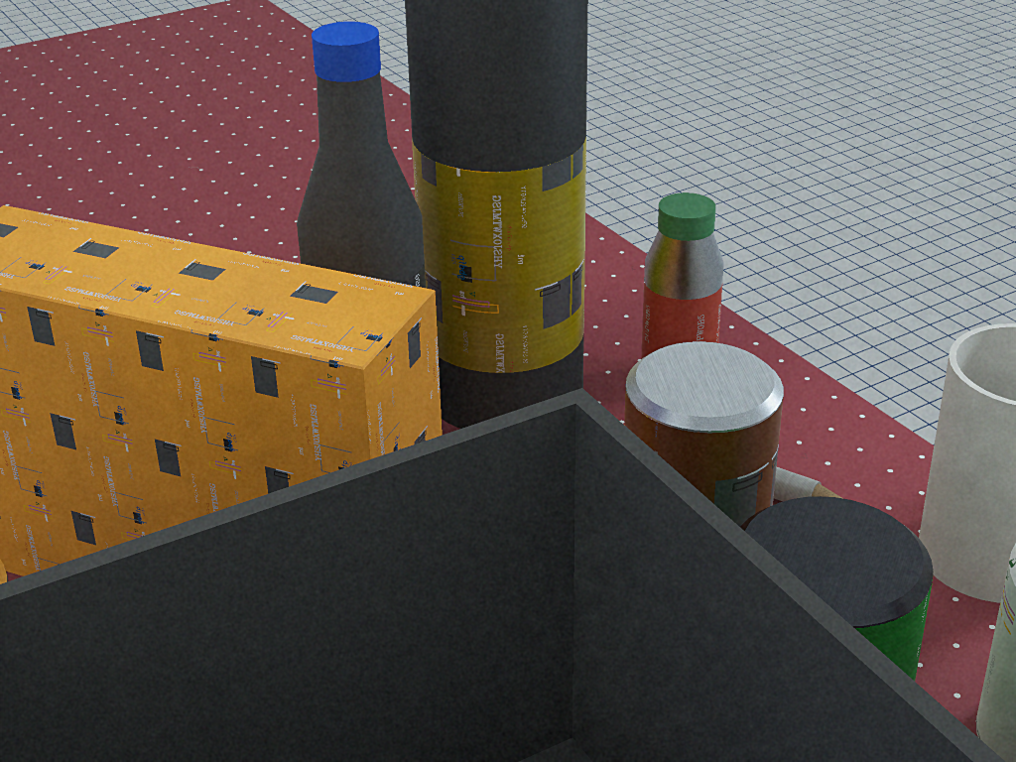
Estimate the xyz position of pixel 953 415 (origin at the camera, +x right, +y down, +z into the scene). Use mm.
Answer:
(197, 15, 683)

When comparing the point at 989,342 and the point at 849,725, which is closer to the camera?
the point at 849,725

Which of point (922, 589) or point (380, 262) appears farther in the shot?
point (380, 262)

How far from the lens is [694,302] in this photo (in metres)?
0.817

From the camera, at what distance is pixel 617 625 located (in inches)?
22.50

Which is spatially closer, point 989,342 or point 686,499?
point 686,499

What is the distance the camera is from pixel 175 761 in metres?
0.533

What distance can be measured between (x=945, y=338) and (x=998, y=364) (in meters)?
1.952

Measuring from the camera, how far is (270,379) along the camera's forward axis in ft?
1.985

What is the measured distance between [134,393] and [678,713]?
259mm

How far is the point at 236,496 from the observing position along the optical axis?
0.648 metres

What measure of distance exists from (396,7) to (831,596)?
142.99 inches

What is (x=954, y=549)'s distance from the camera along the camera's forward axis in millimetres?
708

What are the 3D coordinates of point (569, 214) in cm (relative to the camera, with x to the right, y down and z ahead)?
(3.1, -8.3, 77.5)

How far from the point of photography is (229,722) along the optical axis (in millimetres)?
538

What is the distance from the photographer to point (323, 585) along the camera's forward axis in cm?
53.0

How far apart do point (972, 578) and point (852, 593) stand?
18.2 cm
